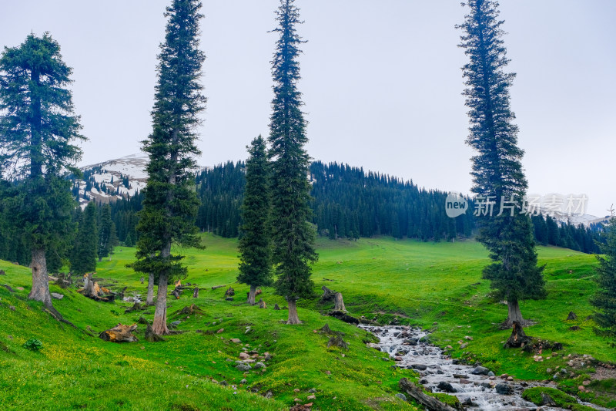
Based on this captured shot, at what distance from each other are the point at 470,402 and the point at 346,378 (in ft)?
21.2

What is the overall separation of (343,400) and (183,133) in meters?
25.3

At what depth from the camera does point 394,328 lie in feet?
121

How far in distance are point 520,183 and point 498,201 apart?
8.47 feet

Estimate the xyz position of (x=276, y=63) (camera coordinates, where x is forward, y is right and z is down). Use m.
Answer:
(35.44, -3.45, -15.30)

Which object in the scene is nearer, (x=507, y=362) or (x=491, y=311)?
(x=507, y=362)

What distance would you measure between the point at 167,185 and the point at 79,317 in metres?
14.3

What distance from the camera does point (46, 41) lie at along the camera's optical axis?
2727 cm

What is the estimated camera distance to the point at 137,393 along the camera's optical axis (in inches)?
440

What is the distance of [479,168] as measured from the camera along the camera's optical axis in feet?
108

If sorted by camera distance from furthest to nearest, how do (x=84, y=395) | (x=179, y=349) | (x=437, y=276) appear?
(x=437, y=276), (x=179, y=349), (x=84, y=395)

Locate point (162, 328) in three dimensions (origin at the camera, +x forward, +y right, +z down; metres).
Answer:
(26.00, -11.50, 9.70)

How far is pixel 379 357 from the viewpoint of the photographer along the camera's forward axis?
25109 mm

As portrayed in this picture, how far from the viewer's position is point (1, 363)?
37.6 ft

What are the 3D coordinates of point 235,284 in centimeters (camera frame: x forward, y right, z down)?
(6206, -1377, 1486)

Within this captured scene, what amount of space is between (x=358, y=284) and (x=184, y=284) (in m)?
36.3

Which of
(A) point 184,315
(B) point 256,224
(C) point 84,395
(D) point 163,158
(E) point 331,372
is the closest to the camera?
(C) point 84,395

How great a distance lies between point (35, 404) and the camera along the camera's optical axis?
9305 millimetres

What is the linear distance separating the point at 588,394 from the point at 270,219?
83.8 ft

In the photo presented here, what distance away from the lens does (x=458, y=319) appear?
3703cm

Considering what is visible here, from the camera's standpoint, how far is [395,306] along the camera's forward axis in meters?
42.9

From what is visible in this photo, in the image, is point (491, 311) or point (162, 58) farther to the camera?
point (491, 311)

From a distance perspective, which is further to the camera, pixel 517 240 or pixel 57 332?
pixel 517 240
